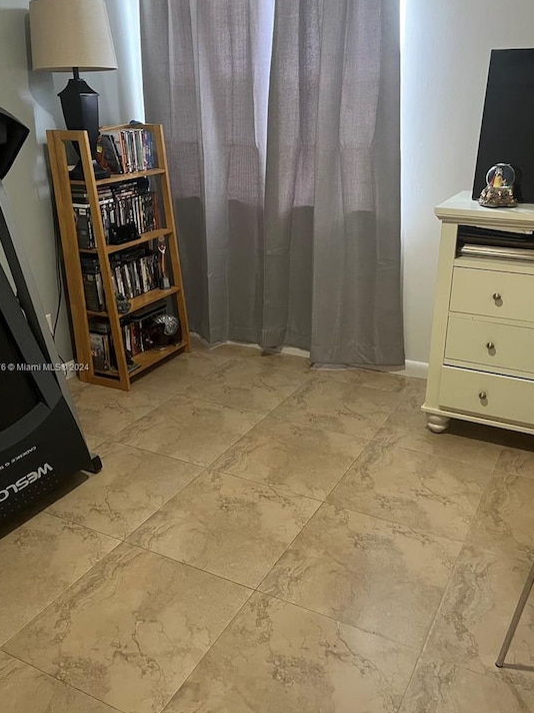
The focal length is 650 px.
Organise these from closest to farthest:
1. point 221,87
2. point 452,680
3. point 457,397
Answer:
point 452,680
point 457,397
point 221,87

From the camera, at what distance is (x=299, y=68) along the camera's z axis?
2.81 meters

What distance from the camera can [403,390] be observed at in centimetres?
297

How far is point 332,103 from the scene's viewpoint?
2.76 metres

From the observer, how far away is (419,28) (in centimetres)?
264

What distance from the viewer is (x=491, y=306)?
7.61 feet

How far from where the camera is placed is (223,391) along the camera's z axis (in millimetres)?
2982

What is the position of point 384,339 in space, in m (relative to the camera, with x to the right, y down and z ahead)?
(0.55, -0.08, 3.06)

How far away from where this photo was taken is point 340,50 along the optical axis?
2.69 metres

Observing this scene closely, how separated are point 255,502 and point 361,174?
1.48m

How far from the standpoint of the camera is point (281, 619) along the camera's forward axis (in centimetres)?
171

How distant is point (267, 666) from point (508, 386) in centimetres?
135

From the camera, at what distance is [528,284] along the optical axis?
7.32 ft

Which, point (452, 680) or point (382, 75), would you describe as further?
point (382, 75)

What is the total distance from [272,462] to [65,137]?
1570mm

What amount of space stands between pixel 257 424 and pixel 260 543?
763 mm

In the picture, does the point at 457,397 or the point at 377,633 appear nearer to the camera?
the point at 377,633

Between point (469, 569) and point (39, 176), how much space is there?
2.30 meters

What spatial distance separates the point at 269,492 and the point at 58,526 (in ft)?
2.28

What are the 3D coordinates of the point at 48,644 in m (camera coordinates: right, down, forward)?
(-0.55, 0.72, 1.64)

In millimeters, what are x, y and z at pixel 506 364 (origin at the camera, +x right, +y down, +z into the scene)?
(870, 27, 2353)

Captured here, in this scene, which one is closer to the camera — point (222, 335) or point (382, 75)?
point (382, 75)

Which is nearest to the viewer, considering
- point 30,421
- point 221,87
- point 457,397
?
point 30,421
